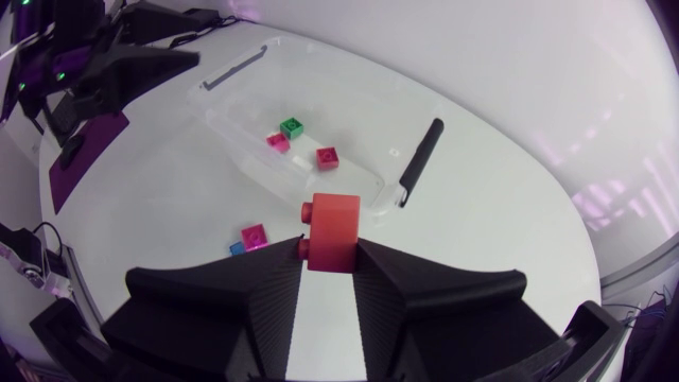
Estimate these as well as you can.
the red brick at (336, 227) - width:
2.0 cm
distance camera to the red brick at (336, 227):
10.1 cm
length estimate for the red brick at (336, 227):
3.4 cm
